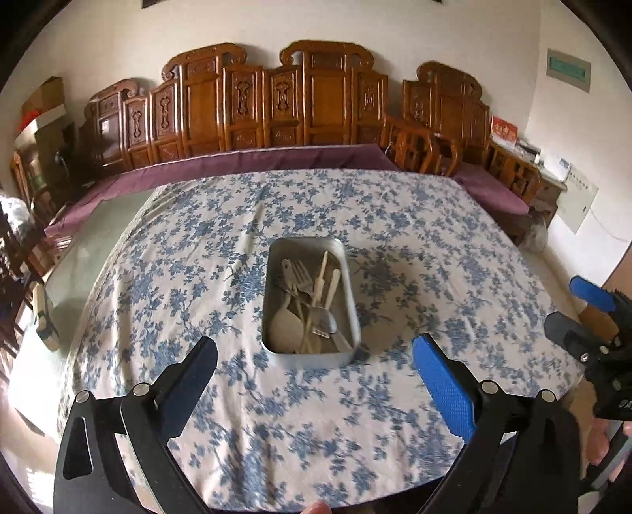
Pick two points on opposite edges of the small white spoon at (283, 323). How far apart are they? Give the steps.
Actual size ≈ 4.3 cm
Endpoints: (270, 323), (302, 323)
Apparent size = 302 - 270 = 32 px
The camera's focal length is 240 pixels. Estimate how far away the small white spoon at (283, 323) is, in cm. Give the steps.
Depth = focal length · actual size / apparent size = 240 · 4.3 / 32 = 32.2 cm
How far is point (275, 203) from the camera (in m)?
0.586
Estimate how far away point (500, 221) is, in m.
0.959
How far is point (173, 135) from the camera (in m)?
1.092
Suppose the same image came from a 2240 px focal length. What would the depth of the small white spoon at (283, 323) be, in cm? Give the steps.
Depth = focal length · actual size / apparent size = 2240 · 4.3 / 32 = 301.0 cm
